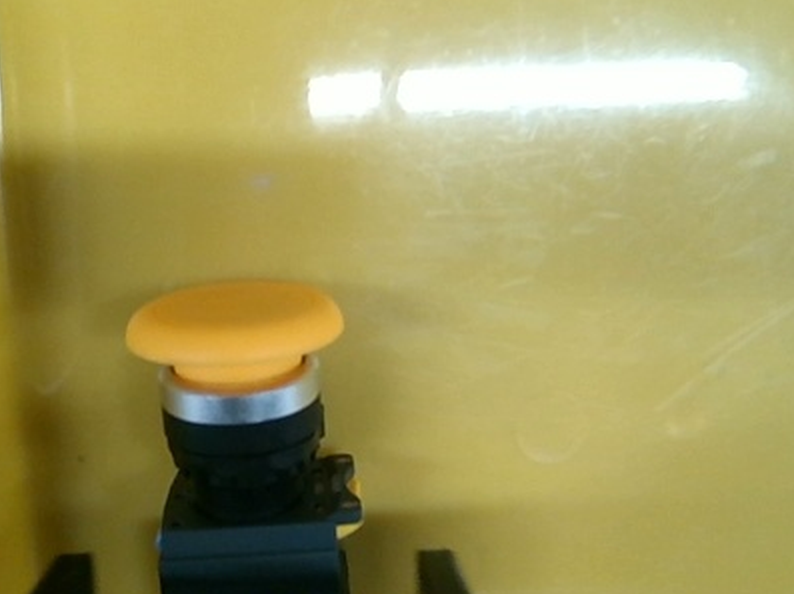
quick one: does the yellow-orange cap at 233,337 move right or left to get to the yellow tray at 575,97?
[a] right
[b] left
a
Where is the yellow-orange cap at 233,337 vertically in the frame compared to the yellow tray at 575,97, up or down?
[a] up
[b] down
b
